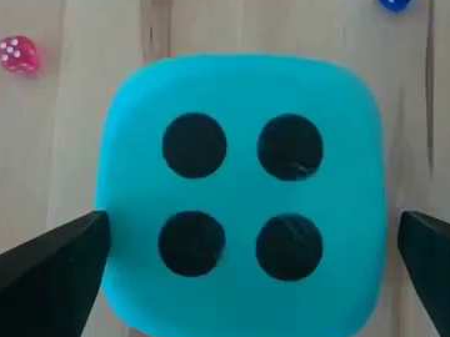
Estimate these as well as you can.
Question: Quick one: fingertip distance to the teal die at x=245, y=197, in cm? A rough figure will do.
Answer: Approx. 1 cm

